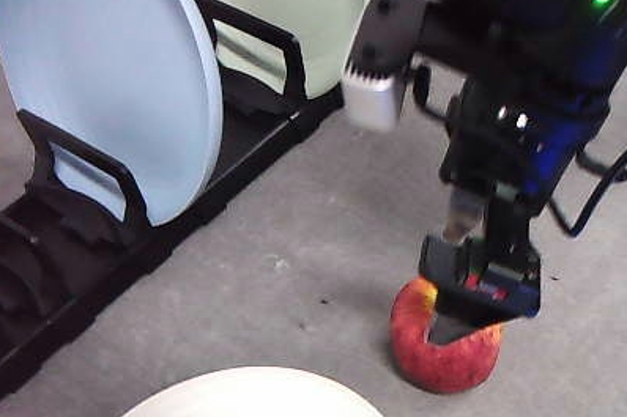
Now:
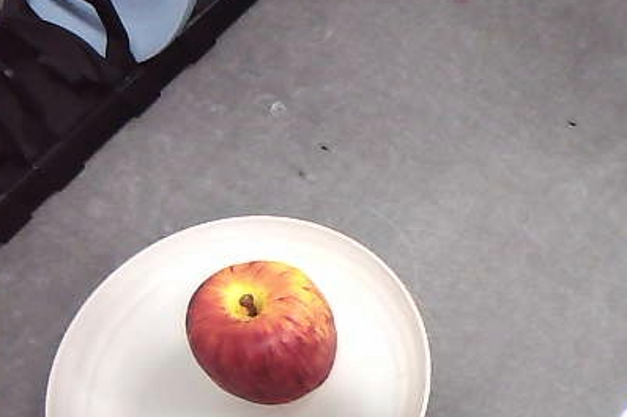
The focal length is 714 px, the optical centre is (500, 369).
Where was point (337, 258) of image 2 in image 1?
[333, 406]
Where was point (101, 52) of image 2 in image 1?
[120, 217]
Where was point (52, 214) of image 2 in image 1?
[62, 365]
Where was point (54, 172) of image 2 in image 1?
[66, 325]
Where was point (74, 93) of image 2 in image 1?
[92, 253]
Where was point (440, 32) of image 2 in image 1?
[433, 197]
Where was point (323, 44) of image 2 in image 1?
[326, 208]
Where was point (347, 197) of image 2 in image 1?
[343, 347]
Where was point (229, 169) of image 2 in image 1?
[233, 321]
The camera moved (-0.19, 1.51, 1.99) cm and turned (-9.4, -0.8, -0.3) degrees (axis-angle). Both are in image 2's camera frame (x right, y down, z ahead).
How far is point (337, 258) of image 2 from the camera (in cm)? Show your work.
Match in image 1: (333, 406)
Lens distortion: small
Corrected for the turn = (333, 406) rotated by (9.4, 0.8, 0.3) degrees = (343, 288)
Disparity in y = 288 − 258 = 30 px
Pixels from centre = 288 − 369 = -81 px
Depth = (focal length × move down − pixels from centre × move ahead) ÷ disparity = (714 × 1.51 − (-81) × 1.99) ÷ 30 = (1078.14 − (-161.19)) ÷ 30 = 1239.33 ÷ 30 = 41.3 cm
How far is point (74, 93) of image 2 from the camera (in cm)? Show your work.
Match in image 1: (92, 253)
Lens distortion: small
Corrected for the turn = (92, 253) rotated by (9.4, 0.8, 0.3) degrees = (89, 128)
Disparity in y = 128 − 93 = 35 px
Pixels from centre = 128 − 369 = -241 px
Depth = (focal length × move down − pixels from centre × move ahead) ÷ disparity = (714 × 1.51 − (-241) × 1.99) ÷ 35 = (1078.14 − (-479.59)) ÷ 35 = 1557.73 ÷ 35 = 44.5 cm
